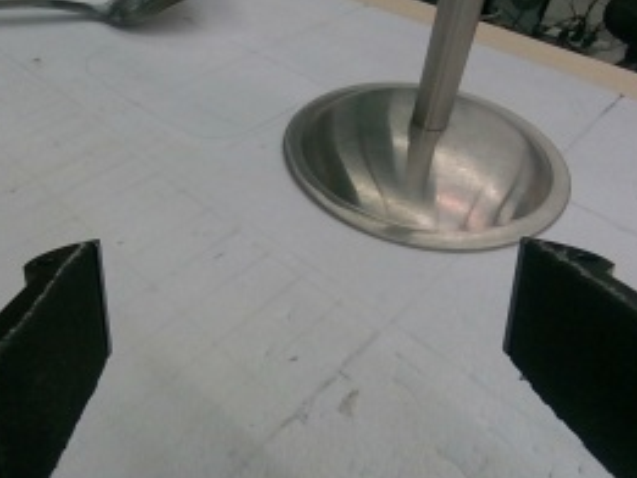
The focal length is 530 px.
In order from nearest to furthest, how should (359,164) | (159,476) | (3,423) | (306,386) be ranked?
(3,423)
(159,476)
(306,386)
(359,164)

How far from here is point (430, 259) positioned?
23.7 centimetres

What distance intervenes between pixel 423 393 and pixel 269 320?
61 mm

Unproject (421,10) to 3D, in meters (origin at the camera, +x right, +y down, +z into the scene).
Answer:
(0.082, -0.187, 0.449)

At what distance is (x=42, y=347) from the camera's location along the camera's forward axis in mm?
71

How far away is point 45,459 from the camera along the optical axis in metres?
0.07

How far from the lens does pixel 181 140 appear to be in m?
0.29

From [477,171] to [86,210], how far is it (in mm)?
189

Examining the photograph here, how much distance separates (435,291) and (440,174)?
0.229 feet

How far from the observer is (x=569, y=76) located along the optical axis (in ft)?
1.23

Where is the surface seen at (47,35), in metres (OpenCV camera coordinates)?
(-0.198, -0.150, 0.368)

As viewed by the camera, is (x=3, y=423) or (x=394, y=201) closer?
(x=3, y=423)

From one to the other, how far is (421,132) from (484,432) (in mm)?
161

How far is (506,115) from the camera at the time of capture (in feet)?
1.05

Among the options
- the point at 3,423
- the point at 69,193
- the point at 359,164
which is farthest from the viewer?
the point at 359,164

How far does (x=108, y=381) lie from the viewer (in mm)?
176

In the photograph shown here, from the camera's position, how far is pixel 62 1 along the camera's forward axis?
394mm

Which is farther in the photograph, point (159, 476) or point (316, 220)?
point (316, 220)

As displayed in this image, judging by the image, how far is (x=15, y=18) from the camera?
1.264 ft

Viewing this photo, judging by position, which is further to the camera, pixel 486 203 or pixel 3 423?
pixel 486 203

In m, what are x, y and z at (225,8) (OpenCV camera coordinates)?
(-0.075, -0.186, 0.423)

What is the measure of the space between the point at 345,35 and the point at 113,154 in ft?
0.69

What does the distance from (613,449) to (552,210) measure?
0.20m
